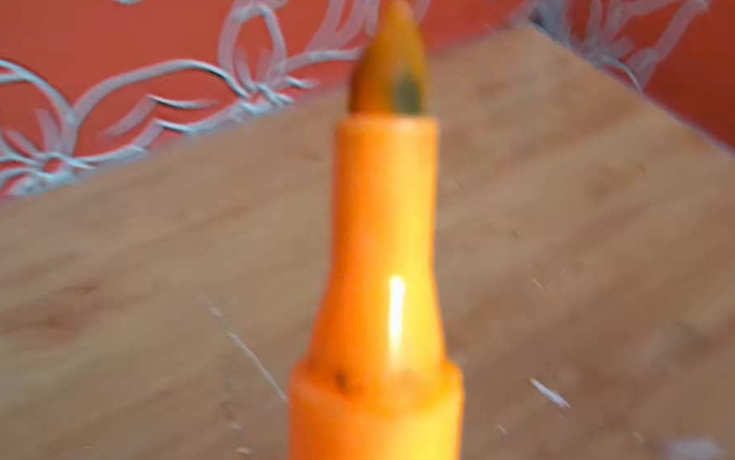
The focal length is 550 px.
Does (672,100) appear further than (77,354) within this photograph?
Yes

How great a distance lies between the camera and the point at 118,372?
40.8cm

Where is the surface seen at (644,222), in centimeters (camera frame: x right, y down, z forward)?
(26.8, -0.4, 54.9)

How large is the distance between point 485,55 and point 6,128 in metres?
0.56

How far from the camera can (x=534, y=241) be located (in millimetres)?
525

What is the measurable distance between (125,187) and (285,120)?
0.19 m

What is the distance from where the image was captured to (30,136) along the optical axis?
540 mm

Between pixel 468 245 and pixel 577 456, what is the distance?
20.0 cm

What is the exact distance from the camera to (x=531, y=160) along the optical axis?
1.992 feet

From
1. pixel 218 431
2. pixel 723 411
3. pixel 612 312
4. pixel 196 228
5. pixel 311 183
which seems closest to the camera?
pixel 218 431

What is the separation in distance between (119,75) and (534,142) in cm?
44.0

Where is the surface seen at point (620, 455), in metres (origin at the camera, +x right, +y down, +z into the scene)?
(0.180, 0.151, 0.384)

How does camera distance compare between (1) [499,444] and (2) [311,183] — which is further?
(2) [311,183]

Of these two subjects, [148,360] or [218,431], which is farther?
[148,360]

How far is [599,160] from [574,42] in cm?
31.5

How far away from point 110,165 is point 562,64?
560 millimetres

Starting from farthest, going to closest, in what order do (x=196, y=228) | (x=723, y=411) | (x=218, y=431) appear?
(x=196, y=228)
(x=723, y=411)
(x=218, y=431)

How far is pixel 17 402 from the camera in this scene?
38.6 cm

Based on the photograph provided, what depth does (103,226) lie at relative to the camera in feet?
1.68

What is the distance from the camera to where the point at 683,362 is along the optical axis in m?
0.44

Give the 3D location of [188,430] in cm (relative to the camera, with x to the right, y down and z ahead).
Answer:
(-12.9, 13.5, 37.9)

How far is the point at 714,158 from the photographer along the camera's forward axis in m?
0.62

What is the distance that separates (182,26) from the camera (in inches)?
22.51
